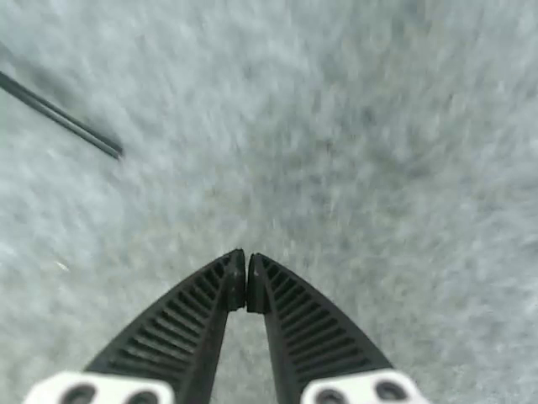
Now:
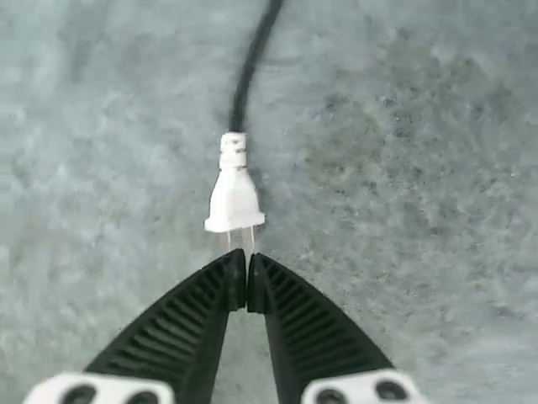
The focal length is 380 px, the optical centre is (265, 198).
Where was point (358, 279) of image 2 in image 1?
[364, 255]
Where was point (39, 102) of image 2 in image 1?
out of view
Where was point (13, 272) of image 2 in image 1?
out of view
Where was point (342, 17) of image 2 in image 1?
out of view
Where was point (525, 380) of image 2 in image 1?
out of view
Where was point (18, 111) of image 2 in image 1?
out of view
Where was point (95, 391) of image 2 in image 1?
on the gripper
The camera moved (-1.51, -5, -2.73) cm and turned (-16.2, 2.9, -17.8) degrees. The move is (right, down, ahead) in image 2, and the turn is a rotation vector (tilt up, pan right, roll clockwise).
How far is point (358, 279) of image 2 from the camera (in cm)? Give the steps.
Match in image 1: (364, 255)
Lens distortion: small
Without the rotation = (364, 255) rotated by (16.2, -2.9, 17.8) degrees = (338, 173)
Shift in y = 173 - 279 = -106 px
Pixels from centre = 173 - 198 = -25 px
Depth = (focal length * move down - pixels from centre * move ahead) / shift = (380 * (-5) - (-25) * (-2.73)) / (-106) = (-1900 - 68.25) / (-106) = -1968.25 / (-106) = 18.6 cm
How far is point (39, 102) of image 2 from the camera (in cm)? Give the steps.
Match in image 1: out of view, so can't triangulate
Depth ~ 15.6 cm
